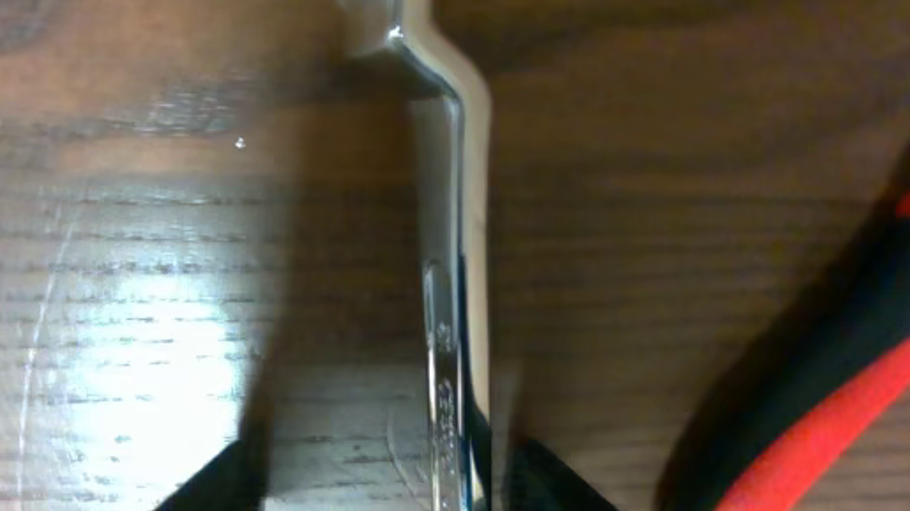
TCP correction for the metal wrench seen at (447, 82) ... right by 9 millimetres; up by 63 millimetres
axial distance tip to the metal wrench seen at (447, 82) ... 10 millimetres
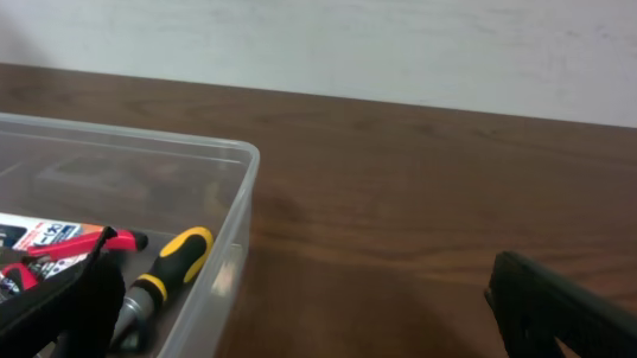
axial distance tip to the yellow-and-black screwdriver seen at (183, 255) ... 150 millimetres
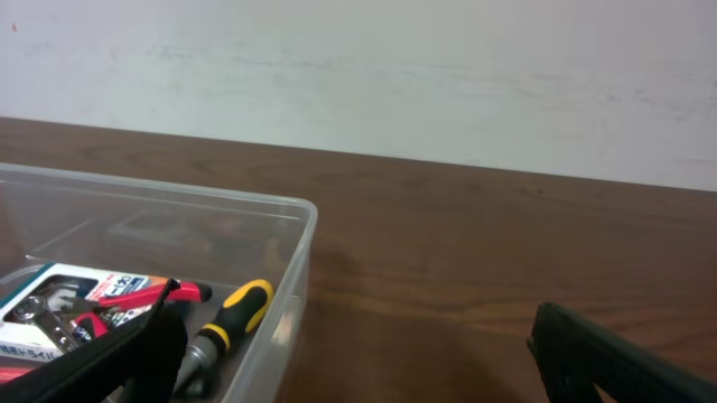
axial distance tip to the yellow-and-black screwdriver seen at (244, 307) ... 148 millimetres
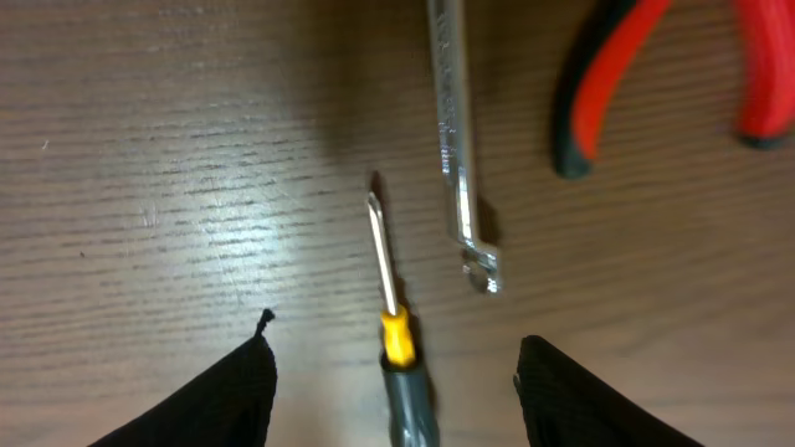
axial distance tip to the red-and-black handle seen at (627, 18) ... 55 millimetres
